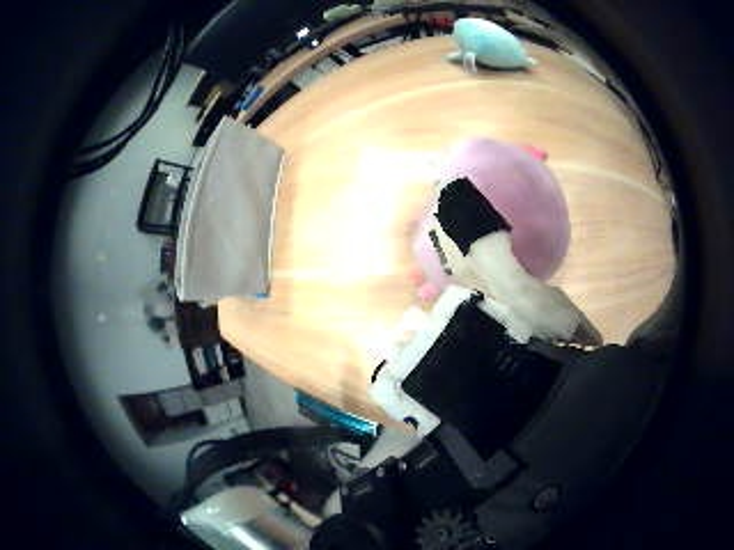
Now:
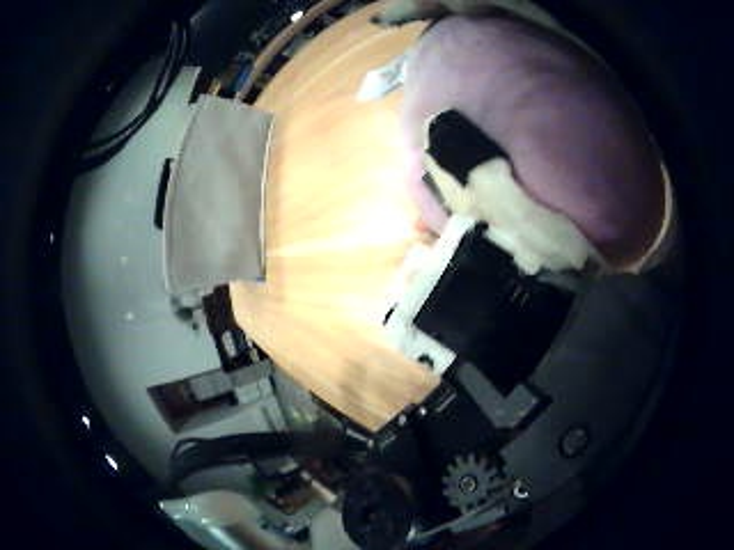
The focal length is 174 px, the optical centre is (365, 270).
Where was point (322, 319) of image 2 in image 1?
[329, 329]
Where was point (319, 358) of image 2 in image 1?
[323, 362]
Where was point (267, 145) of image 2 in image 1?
[278, 176]
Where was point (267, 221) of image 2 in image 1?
[275, 245]
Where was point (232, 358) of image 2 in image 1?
[202, 376]
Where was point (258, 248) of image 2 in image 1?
[265, 269]
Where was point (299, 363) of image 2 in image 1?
[300, 369]
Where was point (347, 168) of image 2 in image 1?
[357, 218]
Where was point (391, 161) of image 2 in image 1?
[390, 220]
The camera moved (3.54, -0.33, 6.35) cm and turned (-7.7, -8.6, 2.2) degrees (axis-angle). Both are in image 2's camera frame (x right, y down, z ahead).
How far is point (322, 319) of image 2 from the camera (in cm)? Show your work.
Same point in image 1: (329, 329)
Lens distortion: small
Without the rotation = (329, 329) rotated by (7.7, 8.6, -2.2) degrees = (358, 304)
Shift in x = 358 - 322 = 36 px
Pixels from centre = 358 - 365 = -7 px
Depth = (focal length · move right - pixels from centre · move ahead) / shift = (174 · 3.54 - (-7) · 6.35) / 36 = (615.96 - (-44.45)) / 36 = 660.41 / 36 = 18.3 cm
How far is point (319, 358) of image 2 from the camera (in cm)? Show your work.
Same point in image 1: (323, 362)
Lens distortion: too large to triangulate
Depth ≈ 19.6 cm
